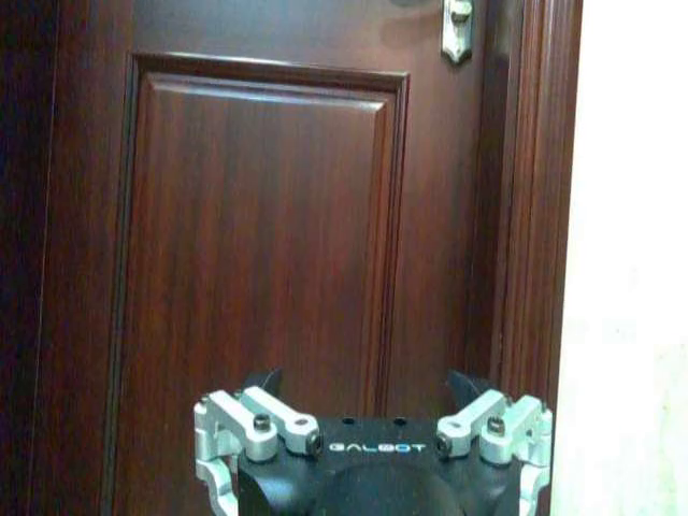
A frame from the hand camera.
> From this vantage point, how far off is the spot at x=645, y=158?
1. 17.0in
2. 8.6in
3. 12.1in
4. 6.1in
1
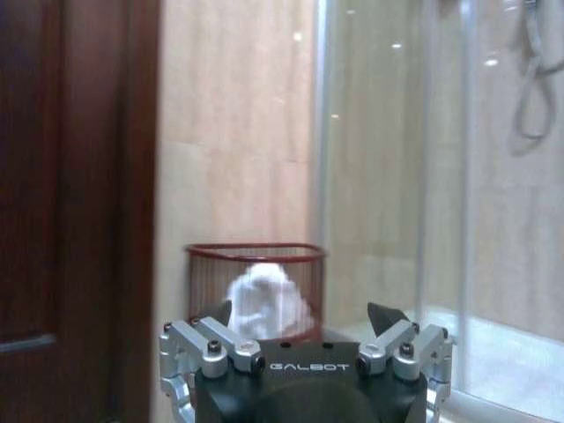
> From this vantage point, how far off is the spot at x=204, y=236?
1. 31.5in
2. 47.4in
1
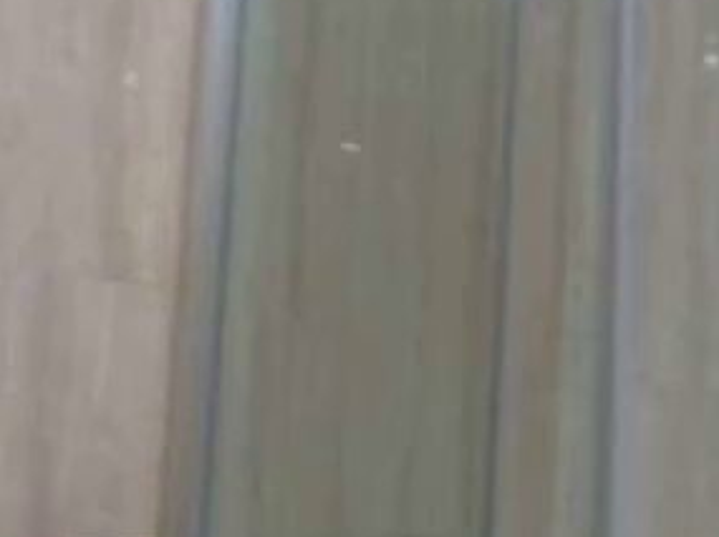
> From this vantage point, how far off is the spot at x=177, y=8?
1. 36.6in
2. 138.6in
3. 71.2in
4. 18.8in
1
